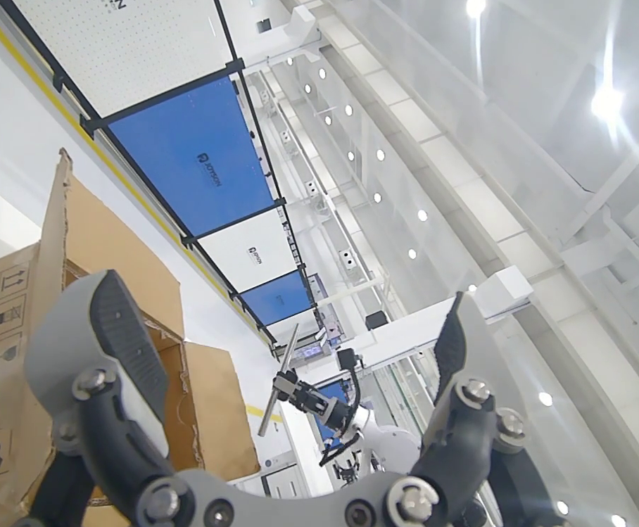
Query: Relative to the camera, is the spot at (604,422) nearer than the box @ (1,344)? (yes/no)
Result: No
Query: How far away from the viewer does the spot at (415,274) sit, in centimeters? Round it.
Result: Approximately 698 centimeters
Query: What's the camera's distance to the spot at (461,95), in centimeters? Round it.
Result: Approximately 550 centimeters
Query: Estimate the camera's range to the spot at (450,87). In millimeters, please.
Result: Approximately 5641 millimeters
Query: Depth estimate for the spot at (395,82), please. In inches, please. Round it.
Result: Approximately 261 inches
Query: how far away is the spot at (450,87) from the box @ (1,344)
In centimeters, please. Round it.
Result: Approximately 657 centimeters
